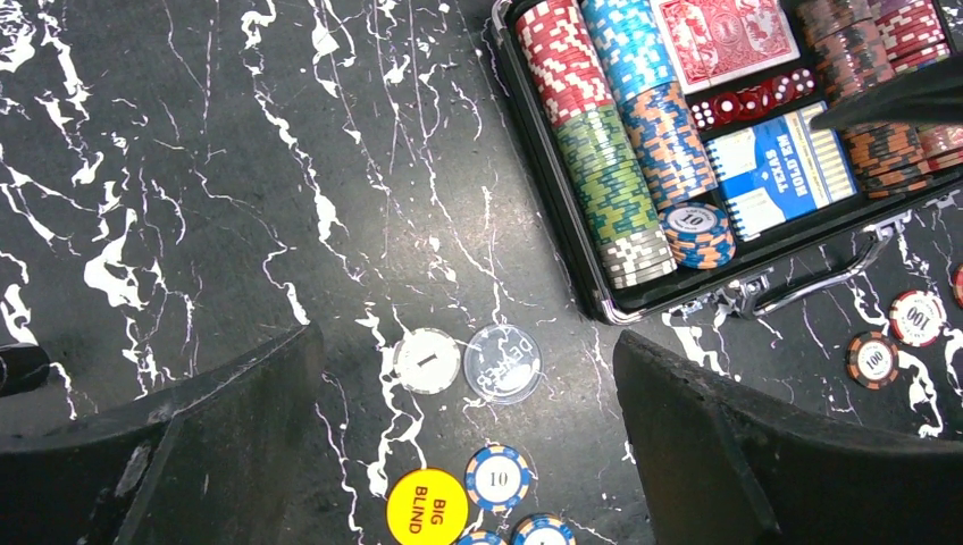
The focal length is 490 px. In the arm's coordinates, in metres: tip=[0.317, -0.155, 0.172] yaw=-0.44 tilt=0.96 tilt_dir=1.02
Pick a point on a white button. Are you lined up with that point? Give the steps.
White button: at (428, 362)
Where the gripper would land if lowered vertically: (429, 324)
Gap right in the picture ≈ 0.000 m
Gap up in the picture ≈ -0.023 m
Picture right, in the arm's axes = (cos(yaw), sin(yaw)) = (cos(-0.44), sin(-0.44)) = (0.905, -0.426)
Picture up, in the arm's axes = (-sin(yaw), cos(yaw)) = (0.426, 0.905)
Move = gap right × picture right + gap up × picture up = 0.000 × (0.905, -0.426) + (-0.023) × (0.426, 0.905) = (-0.010, -0.021) m
Target = tip + move = (0.317, -0.155) + (-0.010, -0.021) = (0.307, -0.176) m
Distance to move = √((-0.010)² + (-0.021)²) = 0.023 m
Lined up (within 0.02 m)? 0.023 ≥ 0.02, so no
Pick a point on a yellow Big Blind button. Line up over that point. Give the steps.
Yellow Big Blind button: at (428, 508)
Where the gripper would land if lowered vertically: (429, 324)
Gap right in the picture ≈ 0.001 m
Gap up in the picture ≈ -0.111 m
Picture right, in the arm's axes = (cos(yaw), sin(yaw)) = (cos(-0.44), sin(-0.44)) = (0.905, -0.426)
Picture up, in the arm's axes = (-sin(yaw), cos(yaw)) = (0.426, 0.905)
Move = gap right × picture right + gap up × picture up = 0.001 × (0.905, -0.426) + (-0.111) × (0.426, 0.905) = (-0.046, -0.101) m
Target = tip + move = (0.317, -0.155) + (-0.046, -0.101) = (0.271, -0.256) m
Distance to move = √((-0.046)² + (-0.101)²) = 0.111 m
Lined up before moving (within 0.02 m)? 0.111 ≥ 0.02, so no
